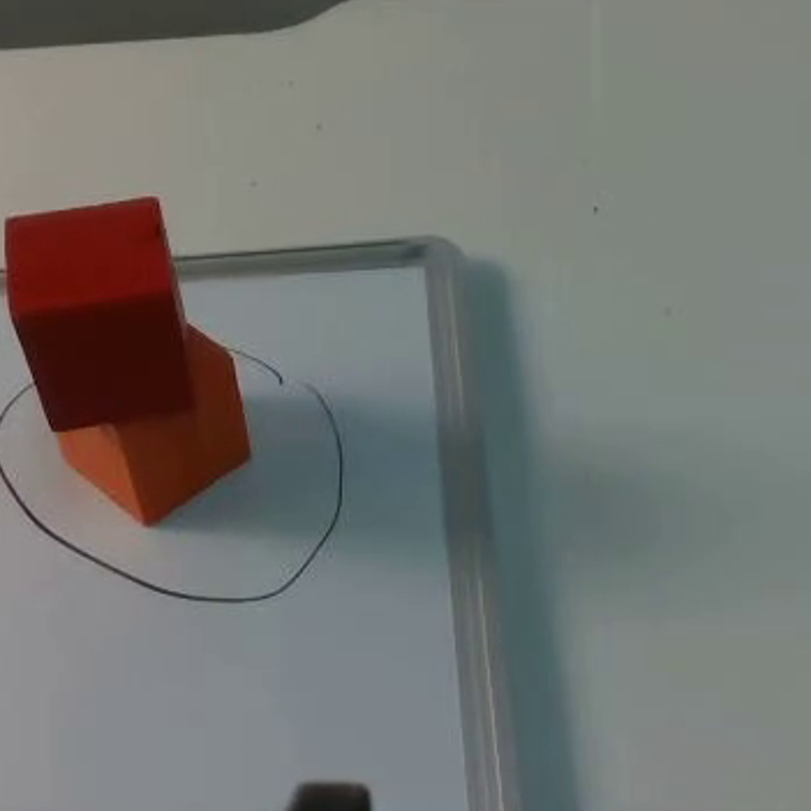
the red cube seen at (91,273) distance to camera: 427 mm.
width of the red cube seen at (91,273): 48 mm.
